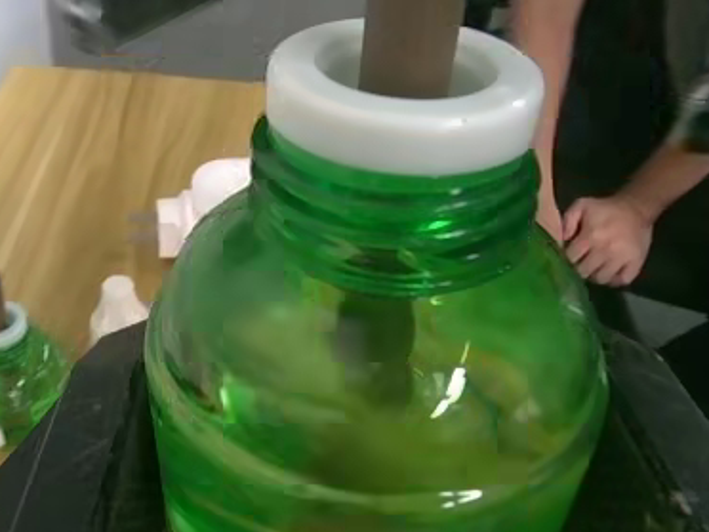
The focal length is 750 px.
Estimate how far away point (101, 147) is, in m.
0.472
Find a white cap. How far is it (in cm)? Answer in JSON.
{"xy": [477, 128], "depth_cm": 5.6}
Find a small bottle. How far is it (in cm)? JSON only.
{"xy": [10, 370], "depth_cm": 27.9}
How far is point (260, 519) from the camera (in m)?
0.065
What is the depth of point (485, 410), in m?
0.062
